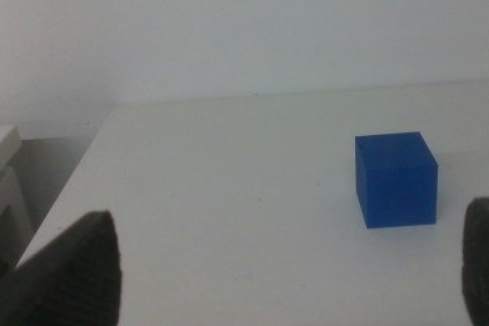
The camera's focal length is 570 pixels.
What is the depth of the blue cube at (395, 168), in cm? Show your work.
Physical span ~ 7.1 cm
Opposite edges: (393, 134), (400, 226)
Apparent span = sqrt((400 - 393)**2 + (226 - 134)**2) = 92 px
Distance from the camera = focal length * physical span / apparent span = 570 * 7.1 / 92 = 44.0 cm
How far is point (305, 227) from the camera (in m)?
0.431
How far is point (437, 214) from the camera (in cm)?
43.2
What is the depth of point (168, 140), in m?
0.585
